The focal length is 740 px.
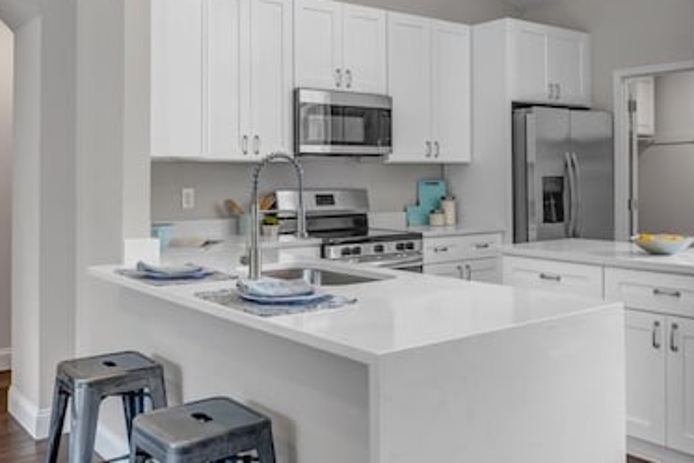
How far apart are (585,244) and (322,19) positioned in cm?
222

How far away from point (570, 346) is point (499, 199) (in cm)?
339

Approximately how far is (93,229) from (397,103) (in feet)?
7.87

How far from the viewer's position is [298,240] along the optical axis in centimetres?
447

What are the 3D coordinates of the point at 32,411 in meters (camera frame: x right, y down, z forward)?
(-1.52, 0.87, 3.73)

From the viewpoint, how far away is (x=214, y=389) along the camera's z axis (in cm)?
252

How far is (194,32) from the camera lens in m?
4.14

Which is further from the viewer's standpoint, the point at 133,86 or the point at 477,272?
the point at 477,272

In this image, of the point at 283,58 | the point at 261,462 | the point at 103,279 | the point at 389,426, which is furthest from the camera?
the point at 283,58

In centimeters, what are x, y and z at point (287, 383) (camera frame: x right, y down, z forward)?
(-17, 43, 212)

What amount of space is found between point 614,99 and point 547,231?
127cm

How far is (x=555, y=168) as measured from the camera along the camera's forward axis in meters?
5.24

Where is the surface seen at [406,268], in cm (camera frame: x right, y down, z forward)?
(40, 24, 490)

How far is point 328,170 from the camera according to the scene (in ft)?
17.1

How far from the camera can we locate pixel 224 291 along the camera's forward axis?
2380mm

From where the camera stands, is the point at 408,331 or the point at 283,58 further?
the point at 283,58

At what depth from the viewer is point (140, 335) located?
3.06 m

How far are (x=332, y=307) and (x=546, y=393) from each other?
2.00 ft

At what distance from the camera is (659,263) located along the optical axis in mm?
3027

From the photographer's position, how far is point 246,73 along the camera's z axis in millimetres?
4409

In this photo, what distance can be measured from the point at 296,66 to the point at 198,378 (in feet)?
8.33

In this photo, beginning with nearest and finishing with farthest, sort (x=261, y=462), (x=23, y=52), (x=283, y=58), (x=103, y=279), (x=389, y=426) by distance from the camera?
(x=389, y=426), (x=261, y=462), (x=103, y=279), (x=23, y=52), (x=283, y=58)

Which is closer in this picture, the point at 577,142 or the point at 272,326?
the point at 272,326
